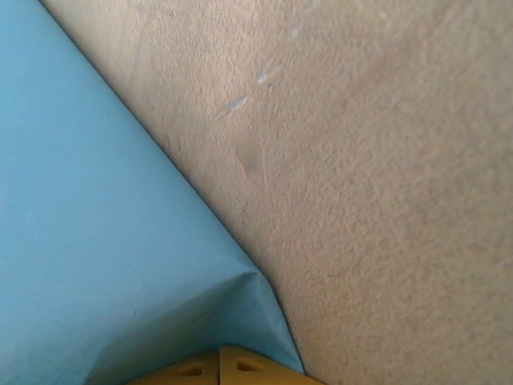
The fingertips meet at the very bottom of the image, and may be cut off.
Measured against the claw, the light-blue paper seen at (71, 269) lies left.
